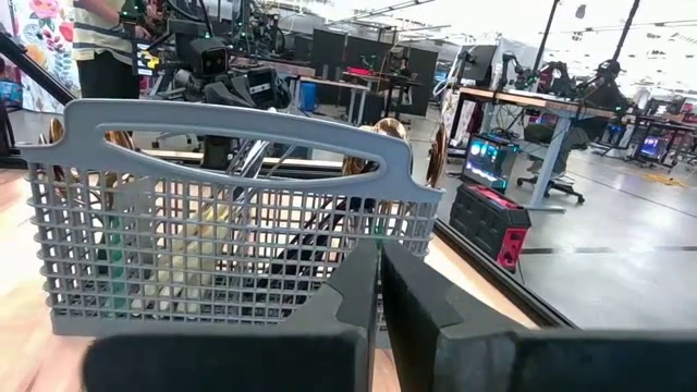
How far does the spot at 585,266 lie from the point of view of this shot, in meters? 2.235 m
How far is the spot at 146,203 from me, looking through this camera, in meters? 0.275 m
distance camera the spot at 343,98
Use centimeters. 480.7 cm
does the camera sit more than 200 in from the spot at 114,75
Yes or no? no
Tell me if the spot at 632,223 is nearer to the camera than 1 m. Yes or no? no
